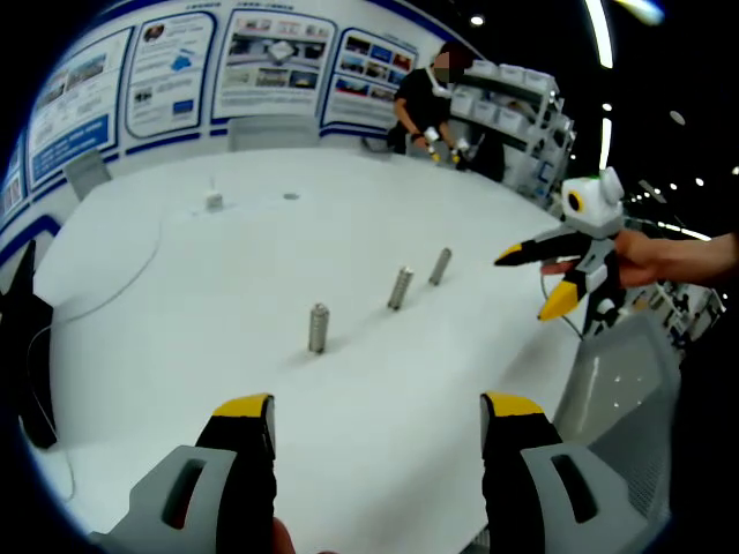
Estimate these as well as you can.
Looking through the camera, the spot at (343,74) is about 164.5 cm away.
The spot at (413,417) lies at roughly 19.3 cm from the camera.
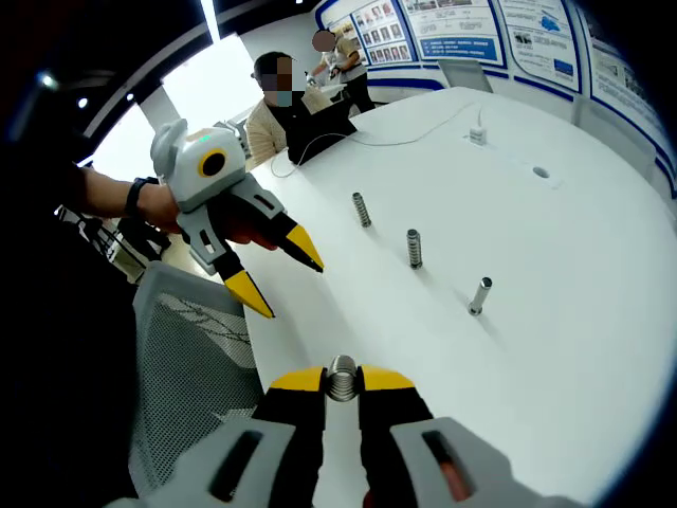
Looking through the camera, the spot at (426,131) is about 48.9 cm away.
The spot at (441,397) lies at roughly 16.9 cm from the camera.
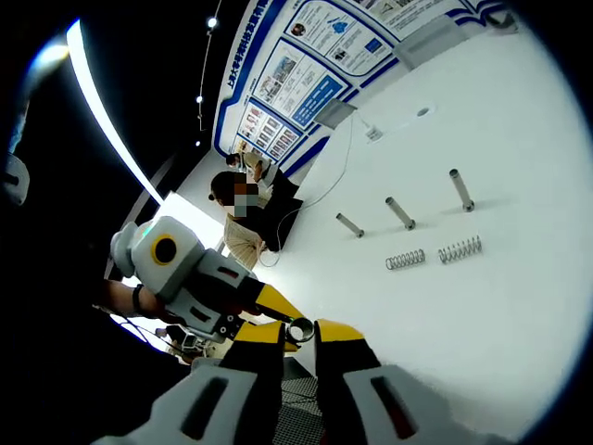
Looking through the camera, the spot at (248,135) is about 337.4 cm away.
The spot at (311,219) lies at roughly 58.2 cm from the camera.
